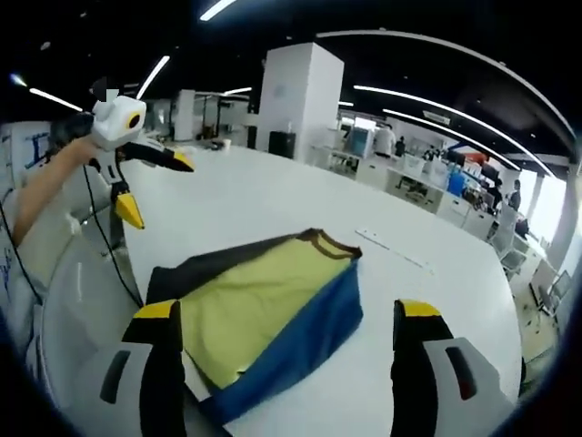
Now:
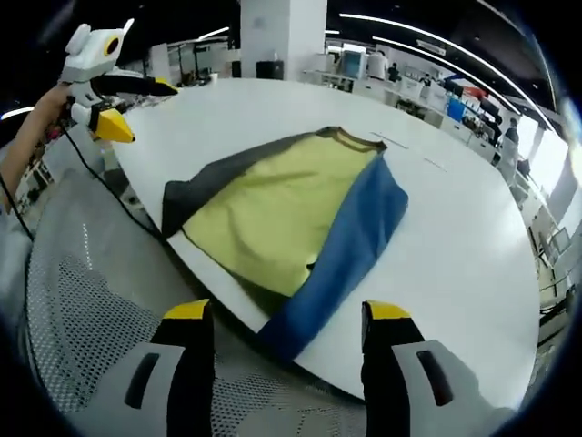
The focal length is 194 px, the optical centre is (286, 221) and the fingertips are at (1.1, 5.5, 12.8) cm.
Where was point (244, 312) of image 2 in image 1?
[194, 385]
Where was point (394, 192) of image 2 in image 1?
[350, 308]
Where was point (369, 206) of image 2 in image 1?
[321, 319]
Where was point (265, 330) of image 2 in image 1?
[206, 402]
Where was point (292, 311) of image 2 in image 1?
[221, 399]
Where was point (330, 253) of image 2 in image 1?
[263, 363]
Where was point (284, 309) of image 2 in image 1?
[216, 396]
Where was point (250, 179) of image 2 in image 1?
[222, 284]
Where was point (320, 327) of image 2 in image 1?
[242, 414]
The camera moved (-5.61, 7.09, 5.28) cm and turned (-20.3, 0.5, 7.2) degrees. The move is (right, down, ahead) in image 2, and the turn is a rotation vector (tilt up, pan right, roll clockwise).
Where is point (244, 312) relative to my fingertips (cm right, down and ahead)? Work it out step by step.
Match in image 1: (194, 385)
Lens distortion: too large to triangulate
Depth ~ 17.7 cm
Right of the camera ~ -4.3 cm
Down from the camera ~ 9.2 cm
Offset = (right, down, depth) - fingertips = (-4.3, 9.2, 17.7) - (1.1, 5.5, 12.8) = (-5.4, 3.7, 4.9) cm
Between the fingers? no
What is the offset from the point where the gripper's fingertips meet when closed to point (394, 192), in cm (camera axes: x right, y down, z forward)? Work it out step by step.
Match in image 1: (350, 308)
Lens distortion: too large to triangulate
Depth ~ 27.8 cm
Right of the camera ~ 17.4 cm
Down from the camera ~ -4.7 cm
Offset = (right, down, depth) - fingertips = (17.4, -4.7, 27.8) - (1.1, 5.5, 12.8) = (16.3, -10.2, 15.0) cm
Between the fingers? no
